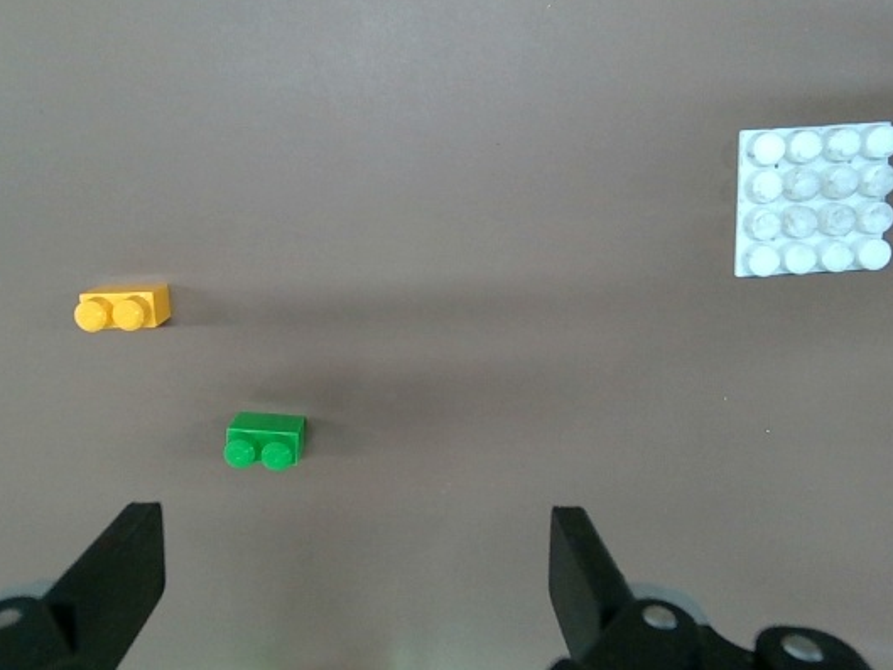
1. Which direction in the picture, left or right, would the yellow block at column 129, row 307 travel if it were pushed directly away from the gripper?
Left
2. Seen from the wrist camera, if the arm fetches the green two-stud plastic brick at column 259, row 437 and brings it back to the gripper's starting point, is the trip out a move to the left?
Yes
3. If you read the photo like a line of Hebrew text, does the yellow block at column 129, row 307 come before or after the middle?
After
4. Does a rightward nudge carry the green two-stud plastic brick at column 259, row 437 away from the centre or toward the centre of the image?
Toward the centre
